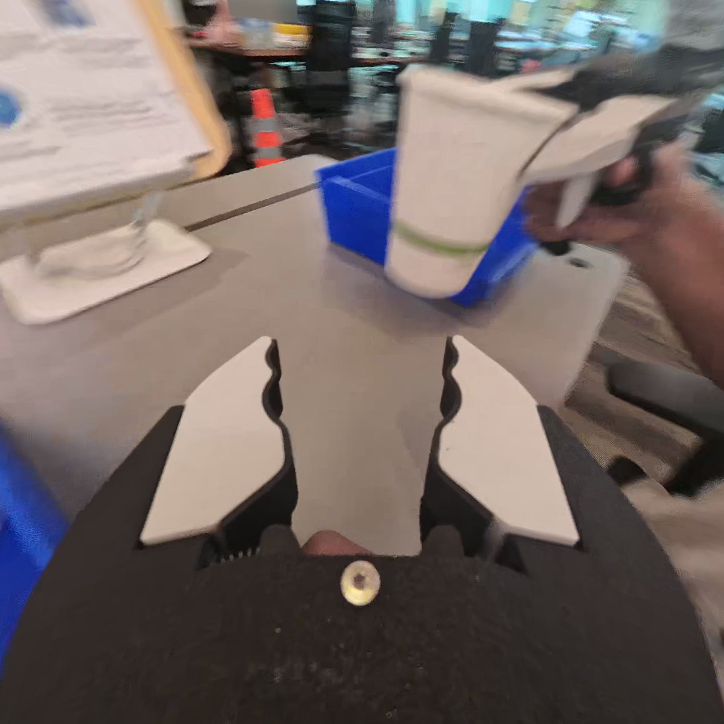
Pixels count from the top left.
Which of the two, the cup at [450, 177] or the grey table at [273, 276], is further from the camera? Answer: grey table
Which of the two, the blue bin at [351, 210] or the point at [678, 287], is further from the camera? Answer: blue bin at [351, 210]
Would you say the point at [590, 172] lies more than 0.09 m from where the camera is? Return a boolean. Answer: true
